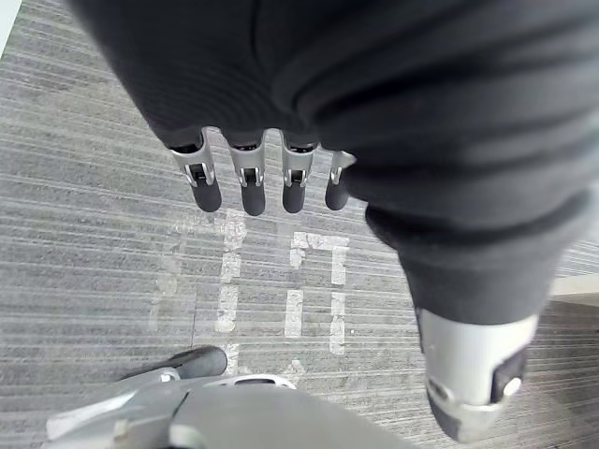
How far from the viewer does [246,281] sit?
0.60 meters

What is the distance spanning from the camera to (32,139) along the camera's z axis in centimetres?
51.2

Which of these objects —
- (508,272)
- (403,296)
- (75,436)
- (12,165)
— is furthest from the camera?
(403,296)

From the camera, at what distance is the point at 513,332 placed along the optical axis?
2.50 inches

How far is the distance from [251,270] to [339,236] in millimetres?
231

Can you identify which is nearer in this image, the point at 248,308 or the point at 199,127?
the point at 199,127

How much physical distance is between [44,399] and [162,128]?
2.039 ft

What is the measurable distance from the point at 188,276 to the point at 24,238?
10.82 inches

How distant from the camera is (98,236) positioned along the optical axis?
0.53 meters

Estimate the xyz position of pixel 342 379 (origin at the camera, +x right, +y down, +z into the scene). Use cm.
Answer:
(7.8, 33.5, 64.1)

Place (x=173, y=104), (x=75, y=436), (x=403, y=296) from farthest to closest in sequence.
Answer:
(x=403, y=296) > (x=75, y=436) > (x=173, y=104)

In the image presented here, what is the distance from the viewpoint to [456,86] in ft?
0.15

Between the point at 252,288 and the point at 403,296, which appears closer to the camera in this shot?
the point at 252,288

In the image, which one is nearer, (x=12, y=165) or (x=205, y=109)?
(x=205, y=109)

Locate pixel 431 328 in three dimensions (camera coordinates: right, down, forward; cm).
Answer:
(3.0, 2.4, 6.9)

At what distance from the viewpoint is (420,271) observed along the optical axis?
2.61 inches

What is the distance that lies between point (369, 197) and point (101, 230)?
60.6 centimetres

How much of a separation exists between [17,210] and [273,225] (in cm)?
45.6

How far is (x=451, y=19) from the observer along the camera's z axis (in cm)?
3.6

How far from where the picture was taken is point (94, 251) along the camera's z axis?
20.45 inches

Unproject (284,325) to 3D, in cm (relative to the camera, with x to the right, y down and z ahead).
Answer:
(-5.1, 20.6, 61.7)

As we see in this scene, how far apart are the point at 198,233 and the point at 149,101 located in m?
0.54

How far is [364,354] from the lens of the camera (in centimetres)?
67.1
